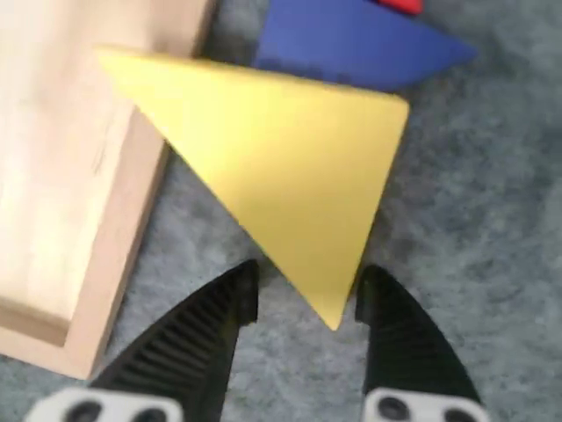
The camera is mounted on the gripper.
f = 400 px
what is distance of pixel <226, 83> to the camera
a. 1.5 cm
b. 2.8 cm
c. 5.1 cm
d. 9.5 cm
d. 9.5 cm
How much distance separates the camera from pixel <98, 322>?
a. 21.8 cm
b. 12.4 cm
b. 12.4 cm
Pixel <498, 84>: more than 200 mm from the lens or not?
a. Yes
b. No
b. No
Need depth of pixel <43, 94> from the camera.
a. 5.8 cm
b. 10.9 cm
b. 10.9 cm
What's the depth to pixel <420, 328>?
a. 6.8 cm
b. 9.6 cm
b. 9.6 cm
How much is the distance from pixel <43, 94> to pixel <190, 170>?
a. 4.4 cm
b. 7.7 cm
a. 4.4 cm
